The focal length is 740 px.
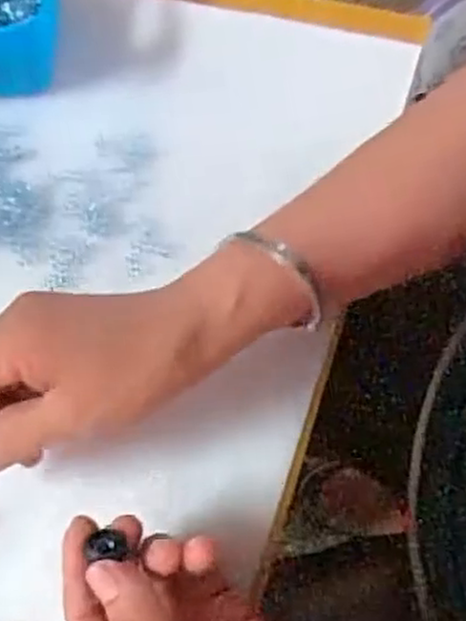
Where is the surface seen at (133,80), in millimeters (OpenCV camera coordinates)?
(-63, -146, 464)

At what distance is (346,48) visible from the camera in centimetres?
46.3

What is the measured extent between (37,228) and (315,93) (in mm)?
194

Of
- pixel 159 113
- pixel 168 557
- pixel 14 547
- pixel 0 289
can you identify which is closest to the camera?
pixel 168 557

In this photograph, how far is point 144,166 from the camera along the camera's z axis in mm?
441

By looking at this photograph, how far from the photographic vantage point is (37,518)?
358 millimetres

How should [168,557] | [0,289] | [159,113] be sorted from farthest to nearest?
[159,113]
[0,289]
[168,557]

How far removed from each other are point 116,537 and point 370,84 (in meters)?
0.318

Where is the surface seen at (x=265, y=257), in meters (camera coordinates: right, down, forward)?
(0.014, -0.024, 0.326)

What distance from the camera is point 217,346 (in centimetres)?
31.4

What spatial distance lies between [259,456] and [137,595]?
0.109 m

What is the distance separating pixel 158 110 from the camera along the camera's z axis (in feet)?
1.516

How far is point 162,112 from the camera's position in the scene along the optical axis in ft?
1.516

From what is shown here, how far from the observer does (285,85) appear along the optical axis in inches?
18.46

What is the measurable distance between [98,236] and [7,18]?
6.06 inches

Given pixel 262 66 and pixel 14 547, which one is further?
pixel 262 66

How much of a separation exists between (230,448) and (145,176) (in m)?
0.171

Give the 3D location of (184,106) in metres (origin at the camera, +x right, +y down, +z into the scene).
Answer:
(-0.031, -0.130, 0.466)

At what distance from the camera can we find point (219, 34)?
0.471 meters

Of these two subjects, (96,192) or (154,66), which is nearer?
(96,192)

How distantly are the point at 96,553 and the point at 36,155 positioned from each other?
0.824 ft

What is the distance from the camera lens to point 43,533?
1.174ft

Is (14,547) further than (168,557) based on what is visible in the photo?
Yes
